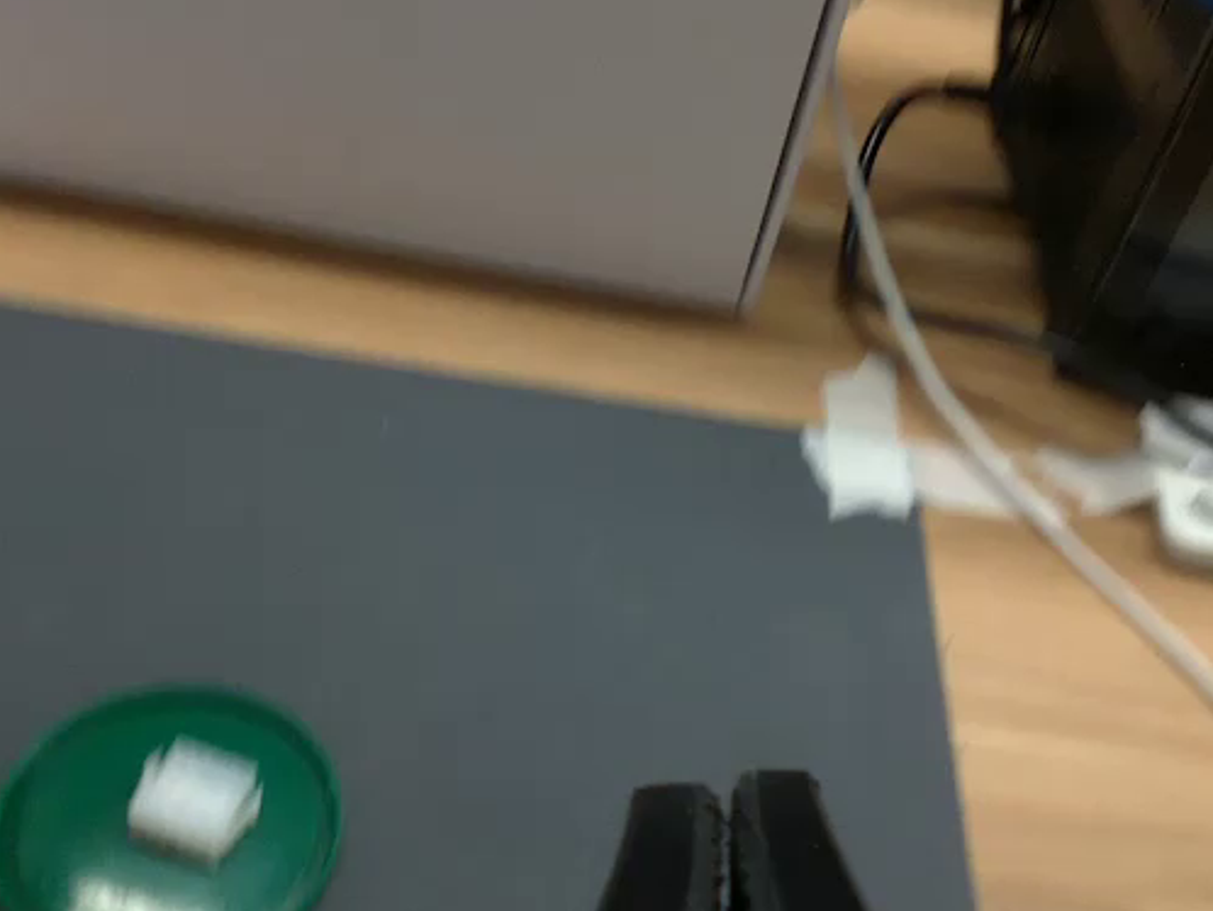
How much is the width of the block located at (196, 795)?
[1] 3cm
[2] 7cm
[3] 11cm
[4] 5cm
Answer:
[1] 3cm
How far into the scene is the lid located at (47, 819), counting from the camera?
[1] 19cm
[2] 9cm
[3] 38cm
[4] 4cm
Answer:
[3] 38cm
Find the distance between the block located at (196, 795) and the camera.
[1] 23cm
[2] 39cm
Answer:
[2] 39cm
